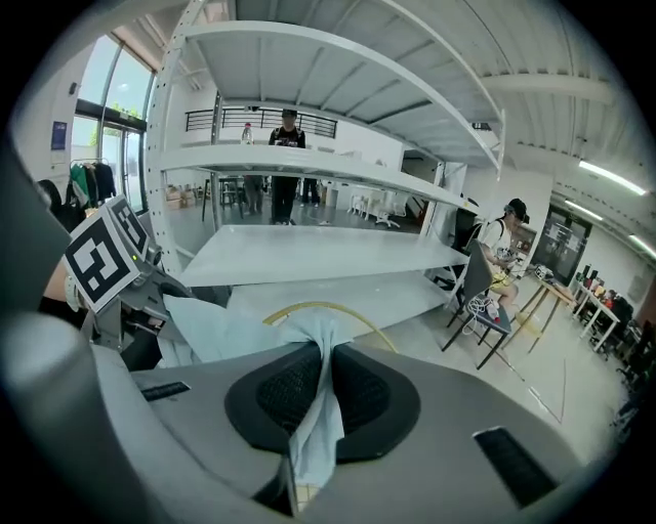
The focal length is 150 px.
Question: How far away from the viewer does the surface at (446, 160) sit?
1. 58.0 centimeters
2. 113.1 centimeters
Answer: 2

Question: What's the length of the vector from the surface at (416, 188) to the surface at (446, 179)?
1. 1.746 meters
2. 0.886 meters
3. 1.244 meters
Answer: 3

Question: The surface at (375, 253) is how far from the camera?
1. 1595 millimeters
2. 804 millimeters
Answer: 2

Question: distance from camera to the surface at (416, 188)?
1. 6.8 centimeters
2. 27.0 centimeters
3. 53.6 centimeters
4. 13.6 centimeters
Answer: 3

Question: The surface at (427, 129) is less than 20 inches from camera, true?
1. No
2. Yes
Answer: 1

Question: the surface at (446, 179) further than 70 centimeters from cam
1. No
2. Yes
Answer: 2

